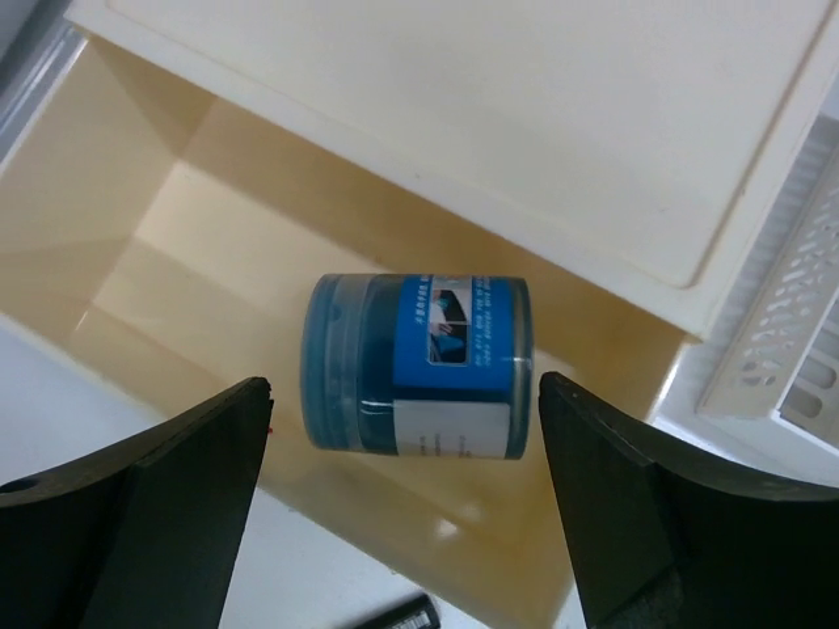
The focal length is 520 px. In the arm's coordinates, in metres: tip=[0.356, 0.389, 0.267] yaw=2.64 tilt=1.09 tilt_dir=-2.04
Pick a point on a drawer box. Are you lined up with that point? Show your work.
Drawer box: at (173, 226)
Going straight down, the gripper lands at: (404, 385)
Gap right in the image ~ -0.122 m
Gap up in the image ~ 0.087 m
Image right, in the arm's axes = (cos(yaw), sin(yaw)) = (cos(2.64), sin(2.64)) = (-0.877, 0.481)
Image up, in the arm's axes = (-sin(yaw), cos(yaw)) = (-0.481, -0.877)
Move = gap right * image right + gap up * image up = -0.122 * (-0.877, 0.481) + 0.087 * (-0.481, -0.877) = (0.065, -0.135) m
New position = tip + move = (0.356, 0.389) + (0.065, -0.135) = (0.421, 0.254) m
Length of the move = sqrt(0.065**2 + (-0.135)**2) = 0.150 m
Lined up (within 0.02 m)? 0.150 >= 0.02, so no
